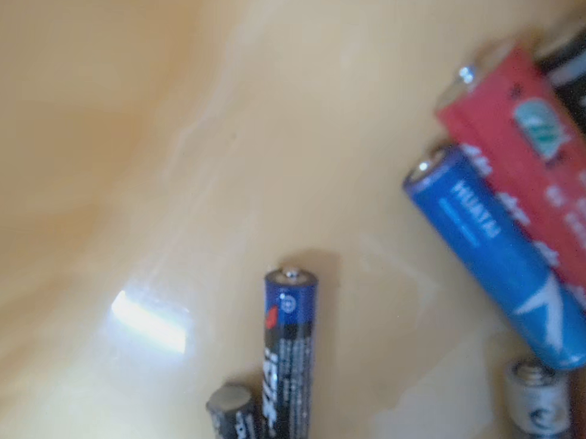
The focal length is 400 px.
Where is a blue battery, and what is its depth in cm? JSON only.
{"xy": [444, 184], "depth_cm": 6.4}
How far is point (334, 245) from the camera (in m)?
0.077
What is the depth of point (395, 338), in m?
0.082
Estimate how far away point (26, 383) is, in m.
0.093
